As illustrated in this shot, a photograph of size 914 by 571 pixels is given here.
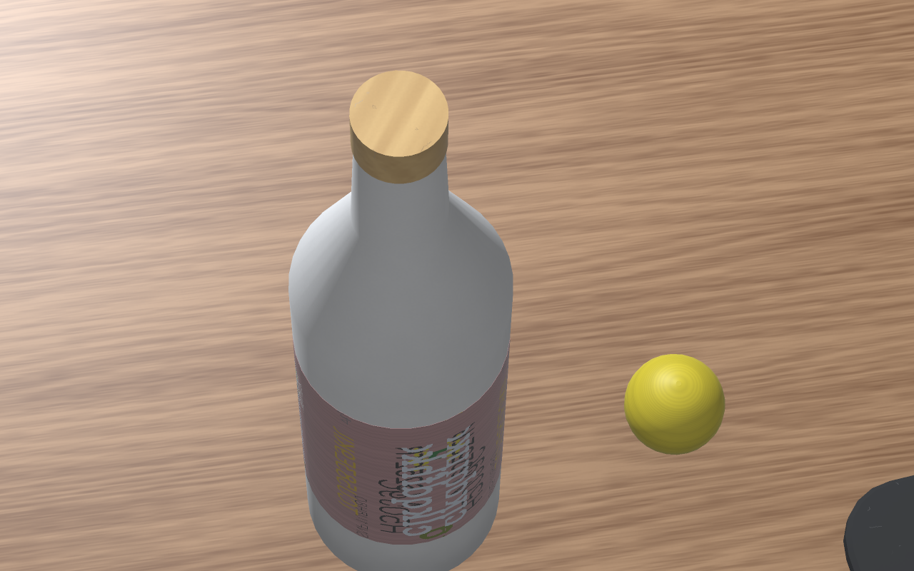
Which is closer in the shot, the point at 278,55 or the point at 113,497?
the point at 113,497

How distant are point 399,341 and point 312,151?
0.277 m

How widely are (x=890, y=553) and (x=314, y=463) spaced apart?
0.760 ft

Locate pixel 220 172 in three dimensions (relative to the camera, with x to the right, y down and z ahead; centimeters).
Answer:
(-9.9, -4.7, 118.8)

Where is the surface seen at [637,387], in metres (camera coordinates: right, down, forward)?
(0.071, 0.040, 1.112)

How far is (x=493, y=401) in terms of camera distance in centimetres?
99.8

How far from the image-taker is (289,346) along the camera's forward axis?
3.783 feet

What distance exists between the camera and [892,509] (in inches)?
43.85

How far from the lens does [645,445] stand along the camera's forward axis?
1.136 meters

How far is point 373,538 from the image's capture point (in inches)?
42.18

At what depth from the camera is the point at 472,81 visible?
3.968 feet

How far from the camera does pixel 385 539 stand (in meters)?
1.069

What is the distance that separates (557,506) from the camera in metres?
1.124

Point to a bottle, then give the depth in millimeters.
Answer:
[401,345], 931 millimeters

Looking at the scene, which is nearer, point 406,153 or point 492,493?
point 406,153

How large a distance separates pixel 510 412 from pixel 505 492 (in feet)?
0.114

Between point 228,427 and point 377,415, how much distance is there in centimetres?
18.2
